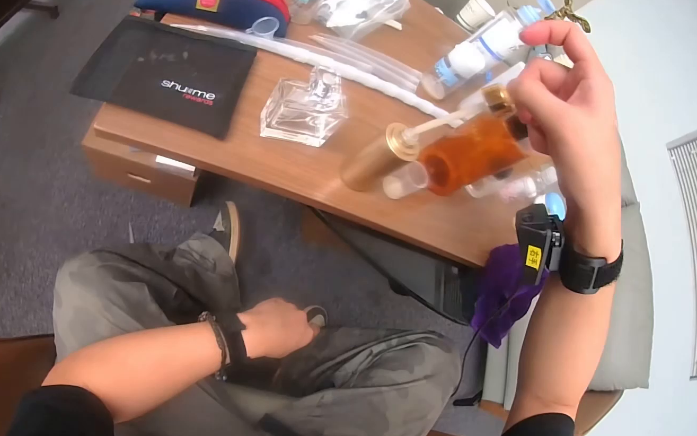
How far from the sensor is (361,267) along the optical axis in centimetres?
107.3

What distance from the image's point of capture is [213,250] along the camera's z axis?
2.497 ft

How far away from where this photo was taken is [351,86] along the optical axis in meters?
0.390

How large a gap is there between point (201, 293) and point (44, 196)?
22.05 inches

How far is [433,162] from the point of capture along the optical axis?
42.3 centimetres

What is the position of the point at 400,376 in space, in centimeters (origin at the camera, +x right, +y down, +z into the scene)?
(8.6, 23.5, 44.9)

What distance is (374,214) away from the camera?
366 mm

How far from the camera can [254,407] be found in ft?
1.564

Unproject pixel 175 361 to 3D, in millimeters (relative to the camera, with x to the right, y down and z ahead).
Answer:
(-176, 149, 282)

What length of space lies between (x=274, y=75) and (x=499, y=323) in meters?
0.428

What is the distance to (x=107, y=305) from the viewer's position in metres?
0.287

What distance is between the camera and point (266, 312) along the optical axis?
39.0 cm

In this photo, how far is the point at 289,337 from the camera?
39.7 cm

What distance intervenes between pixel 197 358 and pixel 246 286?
55.9cm

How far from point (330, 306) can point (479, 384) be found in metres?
0.735

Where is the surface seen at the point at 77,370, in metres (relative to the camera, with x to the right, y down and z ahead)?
(-0.265, 0.152, 0.216)
